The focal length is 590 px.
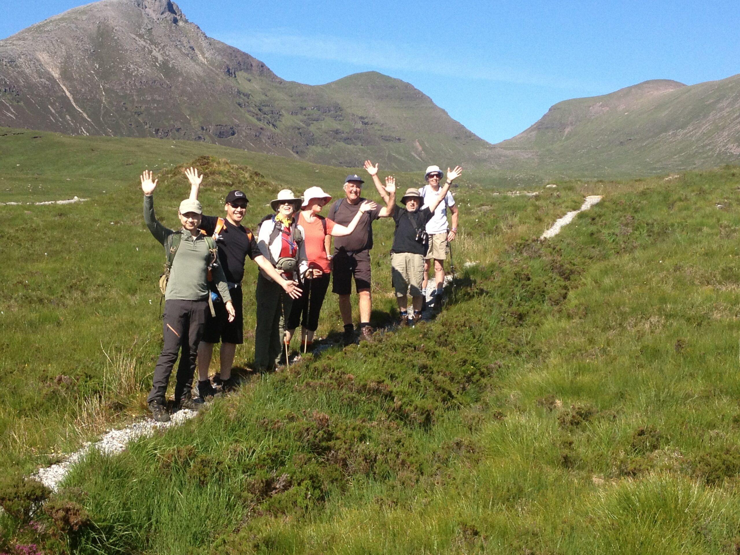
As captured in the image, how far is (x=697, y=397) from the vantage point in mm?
6094

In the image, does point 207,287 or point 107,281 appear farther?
point 107,281

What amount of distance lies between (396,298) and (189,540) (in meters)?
7.98

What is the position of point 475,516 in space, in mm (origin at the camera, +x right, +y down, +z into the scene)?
(772, 1754, 4352)

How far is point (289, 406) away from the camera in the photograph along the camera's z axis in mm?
6645

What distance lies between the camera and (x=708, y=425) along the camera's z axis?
5504 mm

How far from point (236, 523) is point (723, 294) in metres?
8.53

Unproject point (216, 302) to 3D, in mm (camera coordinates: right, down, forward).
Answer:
(-1967, 317, 7613)

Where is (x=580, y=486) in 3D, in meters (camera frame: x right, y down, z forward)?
(1.68, 1.67, 4.75)

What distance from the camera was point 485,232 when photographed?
20.9m

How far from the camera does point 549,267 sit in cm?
1403

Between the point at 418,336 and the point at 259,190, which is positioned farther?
the point at 259,190

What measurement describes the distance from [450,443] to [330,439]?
1.23 metres

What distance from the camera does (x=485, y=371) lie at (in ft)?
28.8

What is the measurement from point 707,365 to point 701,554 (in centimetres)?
372

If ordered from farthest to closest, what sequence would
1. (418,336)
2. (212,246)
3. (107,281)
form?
(107,281) > (418,336) > (212,246)

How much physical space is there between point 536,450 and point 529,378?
2205 millimetres

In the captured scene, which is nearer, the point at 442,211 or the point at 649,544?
the point at 649,544

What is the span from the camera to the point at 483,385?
8.34 m

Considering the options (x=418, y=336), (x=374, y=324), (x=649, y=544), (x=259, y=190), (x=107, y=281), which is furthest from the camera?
(x=259, y=190)

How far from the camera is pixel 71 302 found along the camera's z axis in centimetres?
1356

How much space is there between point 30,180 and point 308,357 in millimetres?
45241

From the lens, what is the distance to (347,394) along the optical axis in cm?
714
